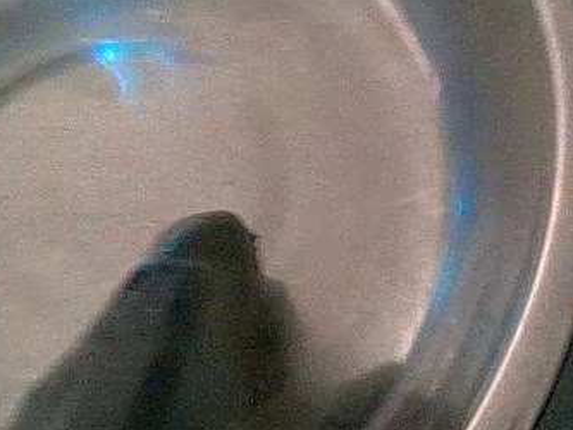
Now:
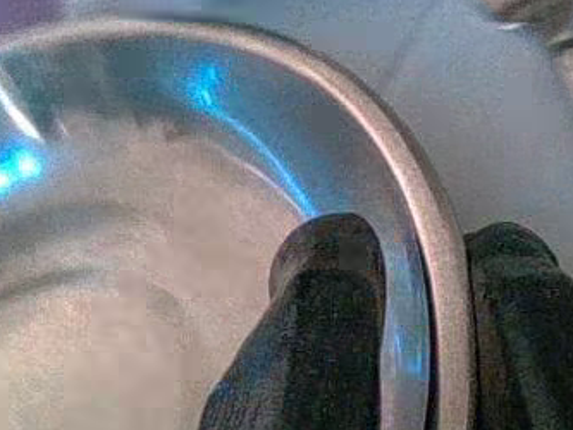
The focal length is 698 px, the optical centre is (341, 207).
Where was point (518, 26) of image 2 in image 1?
out of view
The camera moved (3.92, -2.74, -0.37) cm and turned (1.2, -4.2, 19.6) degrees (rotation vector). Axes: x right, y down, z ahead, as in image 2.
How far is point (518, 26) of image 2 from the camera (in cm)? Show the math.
Same point in image 1: out of view, so can't triangulate
Estimated depth ~ 13.7 cm
